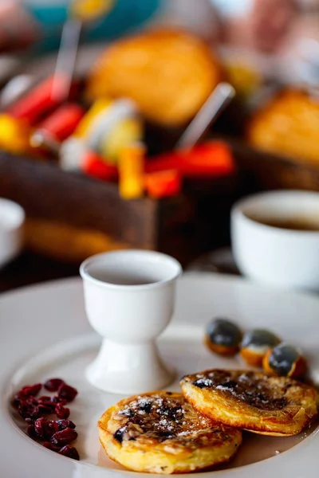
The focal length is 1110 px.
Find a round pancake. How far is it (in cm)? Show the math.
Position in the image: (163, 435)
Endpoints: (98, 425), (238, 444)
Size in pixels = √((238 - 98)² + (444 - 425)²) = 141 px
Physical size ≈ 6.3 cm
Distance from the camera = focal length × physical size / size in pixels = 1110 × 6.3 / 141 = 49.6 cm
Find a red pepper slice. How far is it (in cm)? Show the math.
Position in the image: (197, 160)
Endpoints: (146, 165), (233, 158)
Size in pixels = √((233 - 146)² + (165 - 158)²) = 87 px
Physical size ≈ 5.9 cm
Distance from the camera = focal length × physical size / size in pixels = 1110 × 5.9 / 87 = 75.3 cm
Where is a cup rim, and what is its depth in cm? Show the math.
Position in the image: (130, 286)
Endpoints: (80, 271), (182, 269)
Size in pixels = √((182 - 80)² + (271 - 269)²) = 102 px
Physical size ≈ 5.1 cm
Distance from the camera = focal length × physical size / size in pixels = 1110 × 5.1 / 102 = 55.5 cm
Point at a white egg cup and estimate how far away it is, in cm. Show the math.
Position in the image: (129, 317)
Endpoints: (127, 393), (131, 250)
Size in pixels = √((131 - 127)² + (393 - 250)²) = 143 px
Physical size ≈ 7.3 cm
Distance from the camera = focal length × physical size / size in pixels = 1110 × 7.3 / 143 = 56.7 cm
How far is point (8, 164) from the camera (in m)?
0.77
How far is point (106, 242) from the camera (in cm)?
73.5
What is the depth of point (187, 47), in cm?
89.9
